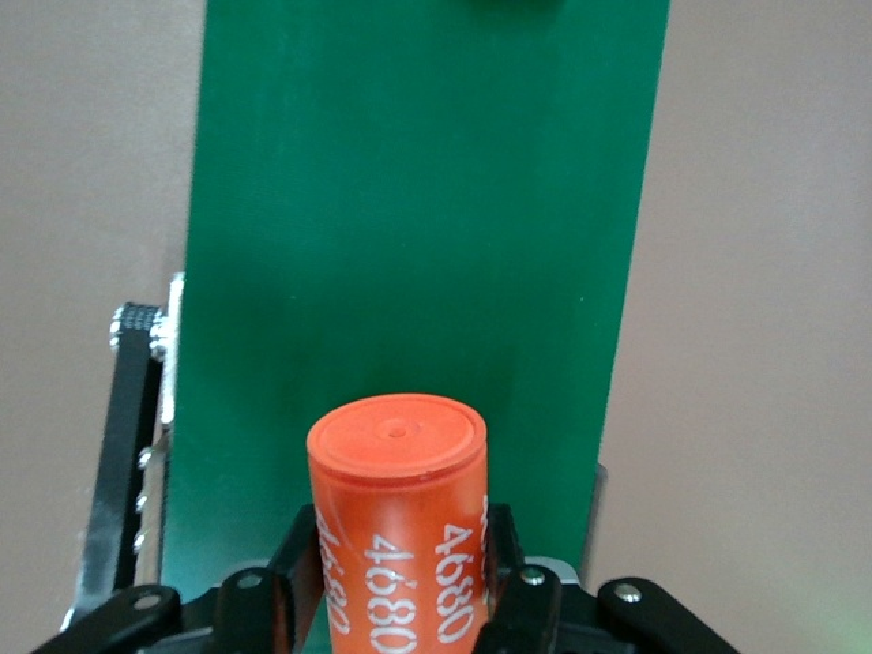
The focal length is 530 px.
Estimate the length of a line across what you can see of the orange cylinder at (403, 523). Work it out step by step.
Physical span ≈ 4.1 cm
Edge pixels: (318, 526), (485, 522)
Span in pixels = √((485 - 318)² + (526 - 522)²) = 167 px
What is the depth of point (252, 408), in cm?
16.9
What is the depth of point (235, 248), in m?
0.16
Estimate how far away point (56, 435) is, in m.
0.22
